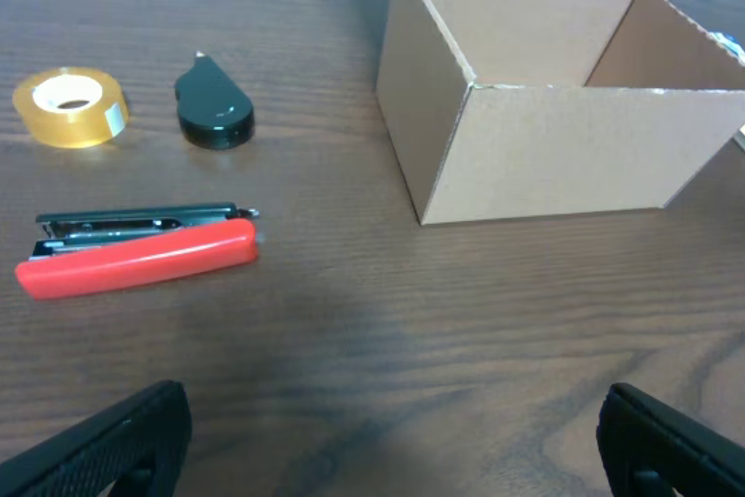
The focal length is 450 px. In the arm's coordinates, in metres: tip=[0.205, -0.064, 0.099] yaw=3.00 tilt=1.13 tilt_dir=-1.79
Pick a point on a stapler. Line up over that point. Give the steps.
Stapler: pixel (106, 250)
Where the gripper would land: below the picture
Error right in the picture ≈ -0.117 m
Error up in the picture ≈ 0.093 m
Picture right, in the arm's axes = (cos(yaw), sin(yaw)) = (cos(3.00), sin(3.00)) = (-0.990, 0.141)
Picture up, in the arm's axes = (-sin(yaw), cos(yaw)) = (-0.141, -0.990)
Move = error right × picture right + error up × picture up = -0.117 × (-0.990, 0.141) + 0.093 × (-0.141, -0.990) = (0.103, -0.109) m
Goal = tip + move = (0.205, -0.064) + (0.103, -0.109) = (0.308, -0.173) m
Distance to move = √(0.103² + (-0.109)²) = 0.150 m
Lined up before moving (within 0.02 m)? 0.150 ≥ 0.02, so no
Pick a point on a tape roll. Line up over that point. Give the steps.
Tape roll: pixel (71, 105)
Where the gripper would land: below the picture
Error right in the picture ≈ -0.180 m
Error up in the picture ≈ 0.200 m
Picture right, in the arm's axes = (cos(yaw), sin(yaw)) = (cos(3.00), sin(3.00)) = (-0.990, 0.141)
Picture up, in the arm's axes = (-sin(yaw), cos(yaw)) = (-0.141, -0.990)
Move = error right × picture right + error up × picture up = -0.180 × (-0.990, 0.141) + 0.200 × (-0.141, -0.990) = (0.150, -0.223) m
Goal = tip + move = (0.205, -0.064) + (0.150, -0.223) = (0.355, -0.287) m
Distance to move = √(0.150² + (-0.223)²) = 0.269 m
Lined up before moving (within 0.02 m)? 0.269 ≥ 0.02, so no
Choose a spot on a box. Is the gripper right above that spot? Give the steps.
Box: pixel (563, 102)
Where the gripper would land: below the picture
Error right in the picture ≈ 0.085 m
Error up in the picture ≈ 0.155 m
Picture right, in the arm's axes = (cos(yaw), sin(yaw)) = (cos(3.00), sin(3.00)) = (-0.990, 0.141)
Picture up, in the arm's axes = (-sin(yaw), cos(yaw)) = (-0.141, -0.990)
Move = error right × picture right + error up × picture up = 0.085 × (-0.990, 0.141) + 0.155 × (-0.141, -0.990) = (-0.106, -0.141) m
Goal = tip + move = (0.205, -0.064) + (-0.106, -0.141) = (0.099, -0.205) m
Distance to move = √((-0.106)² + (-0.141)²) = 0.176 m
Lined up (within 0.02 m)? 0.176 ≥ 0.02, so no
